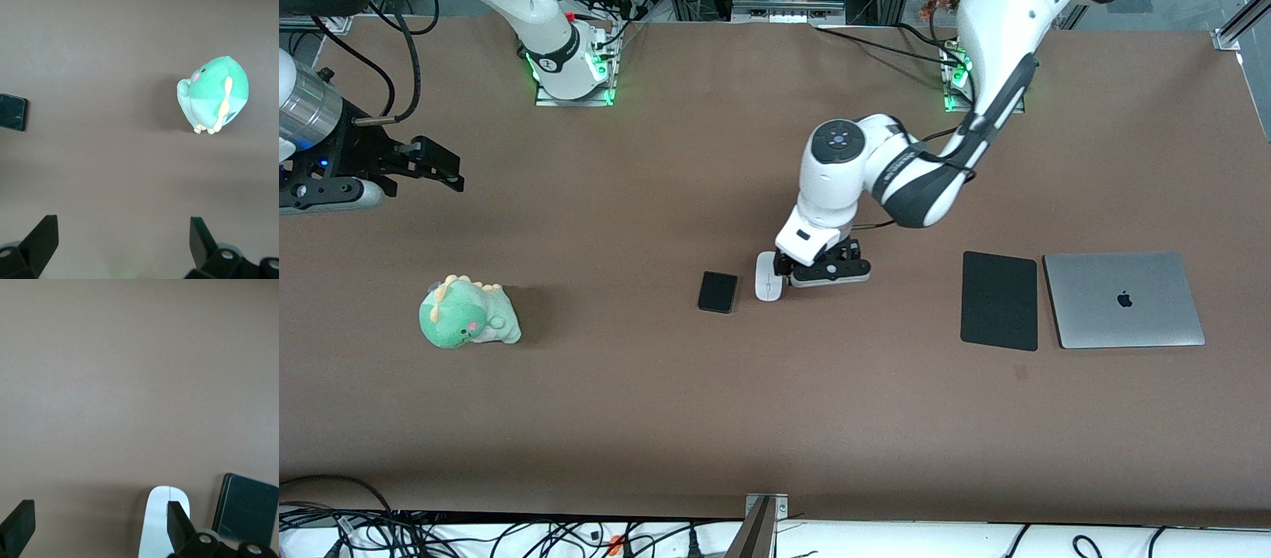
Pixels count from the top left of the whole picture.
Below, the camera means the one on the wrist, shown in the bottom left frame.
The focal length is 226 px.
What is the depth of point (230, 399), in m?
0.316
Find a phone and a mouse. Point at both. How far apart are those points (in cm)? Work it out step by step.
Phone: at (247, 513), depth ≈ 29.8 cm
Mouse: at (158, 523), depth ≈ 27.8 cm
Offset in the image plane ≈ 12.4 cm
Depth offset = 29.8 − 27.8 = 2.0 cm
Total distance = √(offset in the image plane² + depth offset²) = √(12.4² + 2.0²) = 12.6 cm
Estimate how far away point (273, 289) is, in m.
0.334
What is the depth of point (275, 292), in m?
0.334
